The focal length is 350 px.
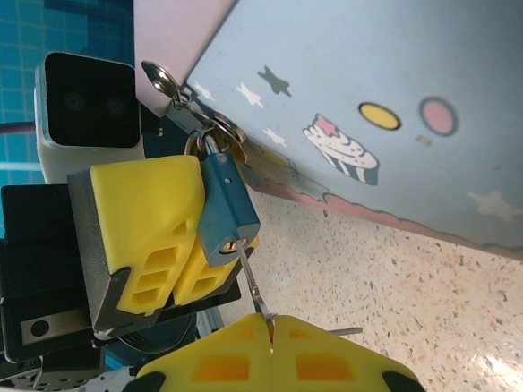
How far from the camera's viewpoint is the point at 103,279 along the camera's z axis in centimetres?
10.5

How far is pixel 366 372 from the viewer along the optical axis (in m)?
0.06

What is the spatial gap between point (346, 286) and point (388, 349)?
5.1cm

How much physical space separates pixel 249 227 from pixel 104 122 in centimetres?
11.1

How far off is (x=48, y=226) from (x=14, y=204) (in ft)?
0.05

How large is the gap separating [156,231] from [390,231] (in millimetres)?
142

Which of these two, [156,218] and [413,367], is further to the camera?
[413,367]

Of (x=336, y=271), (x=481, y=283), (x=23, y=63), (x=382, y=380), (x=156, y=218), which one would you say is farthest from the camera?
(x=23, y=63)

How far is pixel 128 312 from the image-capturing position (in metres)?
0.12

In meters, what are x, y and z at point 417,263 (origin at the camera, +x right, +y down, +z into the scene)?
(0.080, 0.035, 0.177)

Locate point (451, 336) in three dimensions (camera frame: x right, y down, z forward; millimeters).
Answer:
(87, 64, 155)

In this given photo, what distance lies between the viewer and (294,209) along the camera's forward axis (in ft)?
1.06

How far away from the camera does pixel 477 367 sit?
0.14 m

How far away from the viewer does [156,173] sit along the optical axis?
104 millimetres

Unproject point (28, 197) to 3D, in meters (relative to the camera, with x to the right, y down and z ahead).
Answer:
(-0.094, 0.001, 0.142)

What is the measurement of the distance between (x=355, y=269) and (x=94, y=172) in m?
0.17

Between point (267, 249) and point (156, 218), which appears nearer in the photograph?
point (156, 218)

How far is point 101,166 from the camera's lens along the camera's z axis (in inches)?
4.16

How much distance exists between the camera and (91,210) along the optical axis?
0.354ft

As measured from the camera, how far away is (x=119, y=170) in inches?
4.13

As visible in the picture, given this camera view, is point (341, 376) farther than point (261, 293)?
No

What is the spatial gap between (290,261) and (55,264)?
0.22m

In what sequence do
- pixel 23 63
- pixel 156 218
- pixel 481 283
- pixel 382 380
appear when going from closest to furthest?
pixel 382 380, pixel 156 218, pixel 481 283, pixel 23 63
